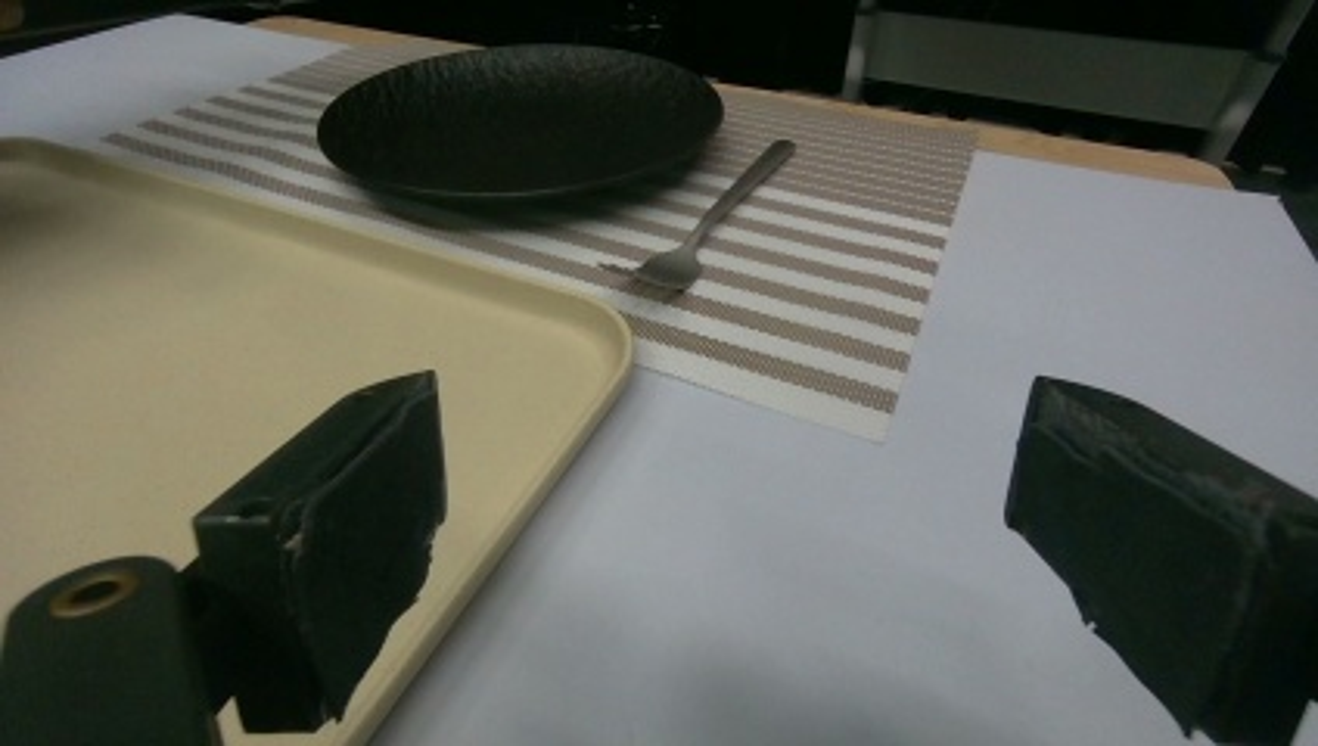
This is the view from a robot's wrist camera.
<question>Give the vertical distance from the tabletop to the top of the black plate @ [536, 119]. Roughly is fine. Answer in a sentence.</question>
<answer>Measured up from the tabletop, the highest point of the black plate @ [536, 119] is at 22 mm.</answer>
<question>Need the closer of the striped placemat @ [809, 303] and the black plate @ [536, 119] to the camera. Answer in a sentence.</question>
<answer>Of the striped placemat @ [809, 303] and the black plate @ [536, 119], the shallower in depth is the striped placemat.</answer>
